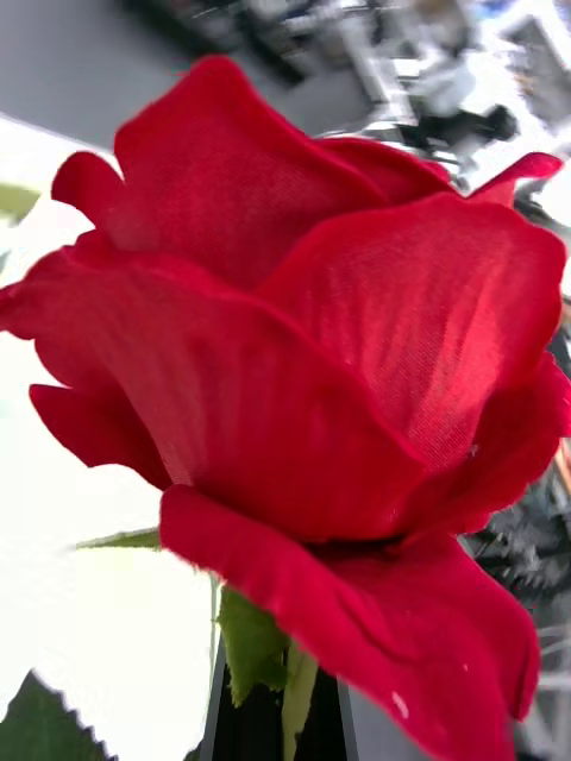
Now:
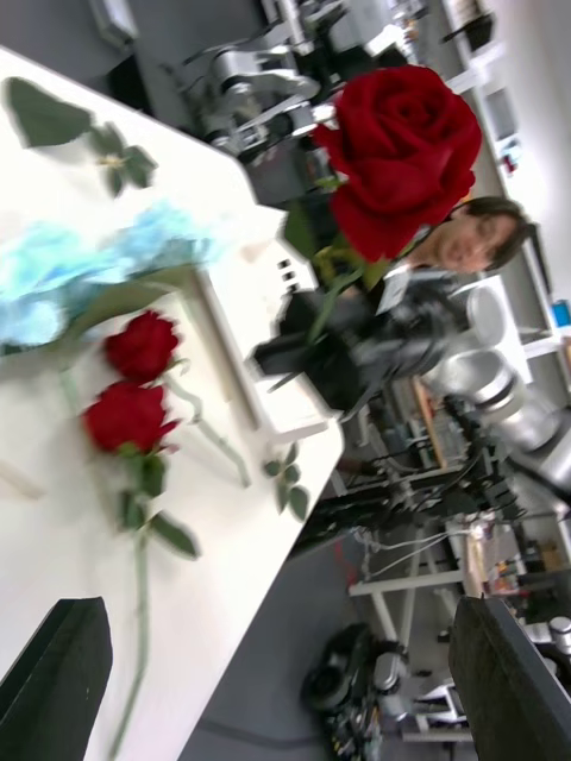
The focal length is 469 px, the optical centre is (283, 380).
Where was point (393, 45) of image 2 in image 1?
[496, 105]
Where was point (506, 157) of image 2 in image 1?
out of view
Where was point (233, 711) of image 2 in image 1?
out of view
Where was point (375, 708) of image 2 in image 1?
out of view
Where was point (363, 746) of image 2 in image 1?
out of view
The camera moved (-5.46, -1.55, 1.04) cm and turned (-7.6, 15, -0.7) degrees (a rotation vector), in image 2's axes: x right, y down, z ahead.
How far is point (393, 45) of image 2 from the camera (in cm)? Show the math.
In image 1: (496, 105)
Lens distortion: too large to triangulate
Estimated depth ≈ 188.6 cm
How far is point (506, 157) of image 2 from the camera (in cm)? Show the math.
In image 1: out of view, so can't triangulate
Estimated depth ≈ 459.2 cm
